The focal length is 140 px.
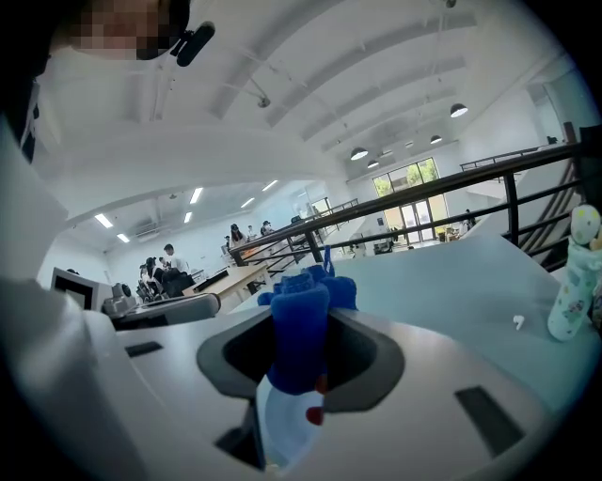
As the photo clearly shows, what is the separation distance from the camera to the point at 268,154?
10.922 ft

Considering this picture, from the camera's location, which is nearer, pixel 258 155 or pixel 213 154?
pixel 213 154

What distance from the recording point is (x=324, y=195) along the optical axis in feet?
18.635

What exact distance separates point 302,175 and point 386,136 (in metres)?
4.100

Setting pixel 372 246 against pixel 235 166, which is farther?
pixel 372 246

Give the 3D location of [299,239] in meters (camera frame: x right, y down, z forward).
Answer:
(-0.034, 0.177, 3.845)

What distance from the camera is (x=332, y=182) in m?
5.803

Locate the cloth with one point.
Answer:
[306,292]

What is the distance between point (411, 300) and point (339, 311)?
414mm

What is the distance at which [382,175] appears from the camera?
610.6cm

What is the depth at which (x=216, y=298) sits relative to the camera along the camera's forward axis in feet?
0.446

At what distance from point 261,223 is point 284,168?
137.83 inches

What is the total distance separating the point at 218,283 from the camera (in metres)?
1.307

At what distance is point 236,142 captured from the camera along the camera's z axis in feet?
8.712

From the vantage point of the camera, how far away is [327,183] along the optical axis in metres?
5.539

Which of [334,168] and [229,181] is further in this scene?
[334,168]

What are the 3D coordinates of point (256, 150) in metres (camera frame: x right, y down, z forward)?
(-1.086, -2.002, 3.054)

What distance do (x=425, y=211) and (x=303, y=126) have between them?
667.9 centimetres

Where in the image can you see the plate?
(280, 427)
